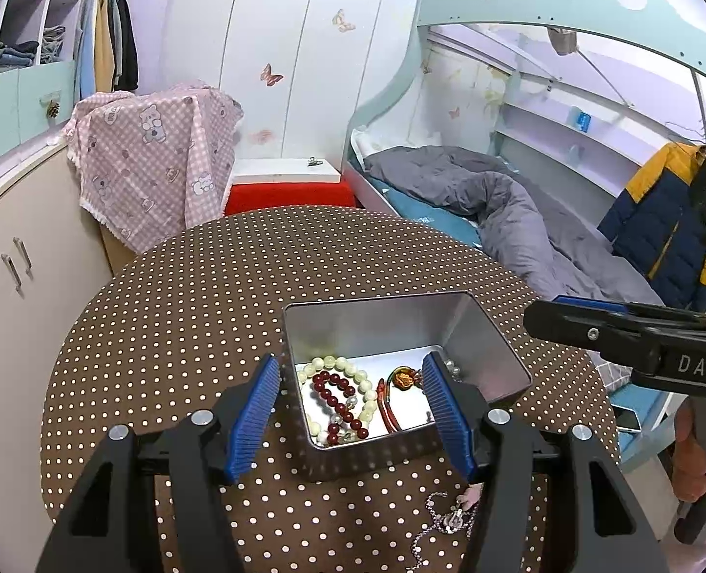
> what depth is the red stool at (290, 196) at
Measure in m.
Around 1.403 m.
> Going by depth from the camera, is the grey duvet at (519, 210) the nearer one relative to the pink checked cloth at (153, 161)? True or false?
False.
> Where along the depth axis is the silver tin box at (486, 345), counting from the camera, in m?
Around 0.206 m.
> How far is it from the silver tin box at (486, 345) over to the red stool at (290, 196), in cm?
Around 135.3 cm.
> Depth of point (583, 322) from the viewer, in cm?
Around 11.0 cm.
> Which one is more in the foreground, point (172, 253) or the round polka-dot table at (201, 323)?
The round polka-dot table at (201, 323).
